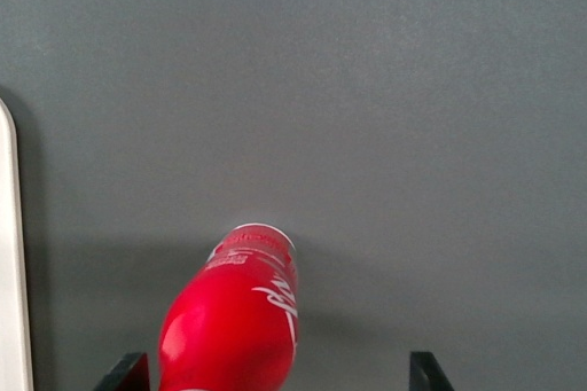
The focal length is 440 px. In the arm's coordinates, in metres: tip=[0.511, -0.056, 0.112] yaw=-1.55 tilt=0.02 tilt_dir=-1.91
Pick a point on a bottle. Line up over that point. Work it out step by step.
Bottle: at (229, 330)
Going straight down, the gripper lands at: (274, 359)
Error right in the picture ≈ -0.013 m
Error up in the picture ≈ 0.018 m
Picture right, in the arm's axes = (cos(yaw), sin(yaw)) = (cos(-1.55), sin(-1.55)) = (0.021, -1.000)
Picture up, in the arm's axes = (-sin(yaw), cos(yaw)) = (1.000, 0.021)
Move = error right × picture right + error up × picture up = -0.013 × (0.021, -1.000) + 0.018 × (1.000, 0.021) = (0.018, 0.013) m
Target = tip + move = (0.511, -0.056) + (0.018, 0.013) = (0.529, -0.043) m
Length of the move = √(0.018² + 0.013²) = 0.022 m
Already lined up (within 0.02 m)? 0.022 ≥ 0.02, so no
